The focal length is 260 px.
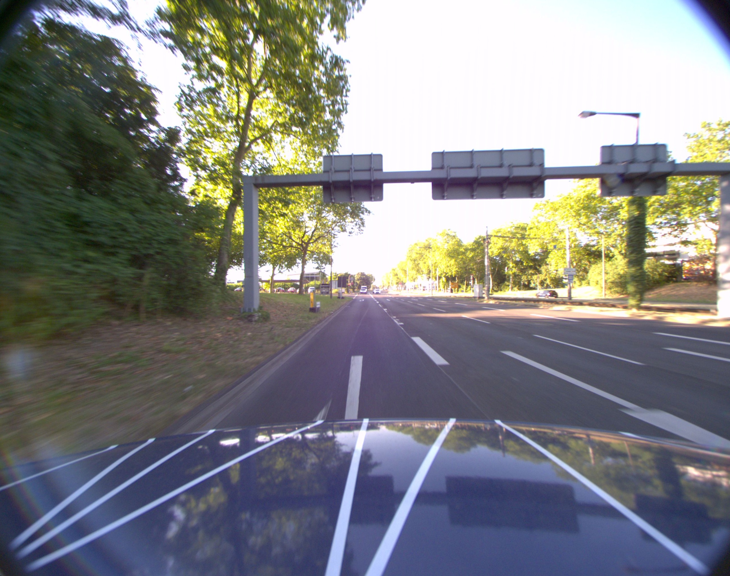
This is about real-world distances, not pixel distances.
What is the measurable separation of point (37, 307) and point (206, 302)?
11.8 ft

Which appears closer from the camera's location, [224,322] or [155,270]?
[155,270]

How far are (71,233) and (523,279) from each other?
285 ft

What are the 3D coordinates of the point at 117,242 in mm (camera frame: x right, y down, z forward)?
(-6031, -1176, 6215)

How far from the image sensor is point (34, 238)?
527 cm

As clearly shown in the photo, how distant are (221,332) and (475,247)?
81207 millimetres

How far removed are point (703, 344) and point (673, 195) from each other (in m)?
36.3

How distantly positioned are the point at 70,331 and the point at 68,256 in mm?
2652

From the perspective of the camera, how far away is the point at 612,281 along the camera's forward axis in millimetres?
37942

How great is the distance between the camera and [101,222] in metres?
6.09

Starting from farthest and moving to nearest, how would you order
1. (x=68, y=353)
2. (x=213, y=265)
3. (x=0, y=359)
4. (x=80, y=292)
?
(x=213, y=265) → (x=80, y=292) → (x=68, y=353) → (x=0, y=359)

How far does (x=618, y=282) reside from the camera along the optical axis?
3728 cm

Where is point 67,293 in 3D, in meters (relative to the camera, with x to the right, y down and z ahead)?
(-6.07, 0.06, 5.21)

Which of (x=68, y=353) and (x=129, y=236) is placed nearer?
(x=68, y=353)

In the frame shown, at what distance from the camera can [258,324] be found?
32.3 ft

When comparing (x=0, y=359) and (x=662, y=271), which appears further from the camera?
(x=662, y=271)

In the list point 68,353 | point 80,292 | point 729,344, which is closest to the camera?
point 68,353

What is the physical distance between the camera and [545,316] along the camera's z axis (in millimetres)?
12394

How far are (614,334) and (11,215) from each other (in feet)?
49.4

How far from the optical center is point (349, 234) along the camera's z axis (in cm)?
2853

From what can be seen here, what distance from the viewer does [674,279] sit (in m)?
35.3

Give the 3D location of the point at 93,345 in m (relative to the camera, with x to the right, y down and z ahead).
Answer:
(-5.34, 1.06, 5.00)

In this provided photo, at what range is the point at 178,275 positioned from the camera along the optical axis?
25.0 ft
